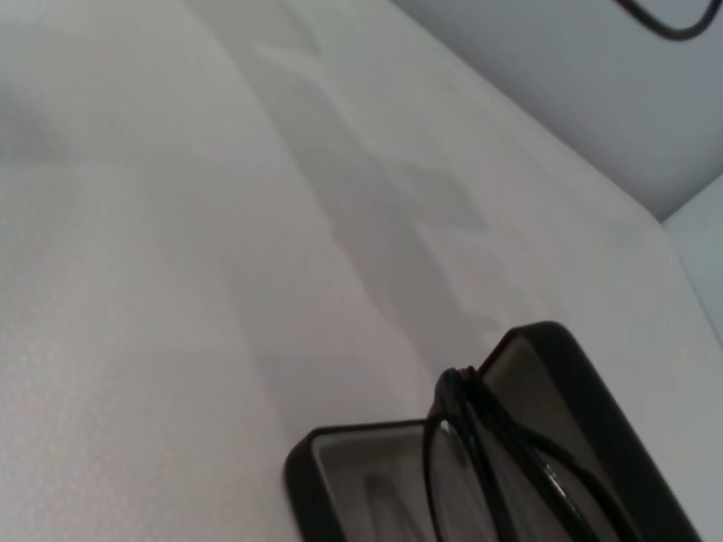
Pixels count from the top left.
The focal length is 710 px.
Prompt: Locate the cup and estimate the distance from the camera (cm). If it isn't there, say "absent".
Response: absent

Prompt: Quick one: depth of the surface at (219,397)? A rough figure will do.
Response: 22 cm.

